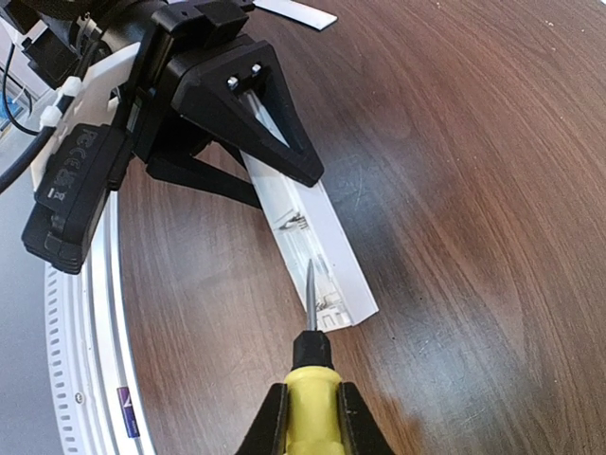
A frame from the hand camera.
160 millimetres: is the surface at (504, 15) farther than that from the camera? yes
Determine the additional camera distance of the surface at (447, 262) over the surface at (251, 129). roughly 61 millimetres
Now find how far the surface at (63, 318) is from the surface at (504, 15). roughly 582 millimetres
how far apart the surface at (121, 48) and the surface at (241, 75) roughly 62 millimetres
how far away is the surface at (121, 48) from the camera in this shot roughly 118 millimetres
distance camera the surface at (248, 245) roughly 233 millimetres
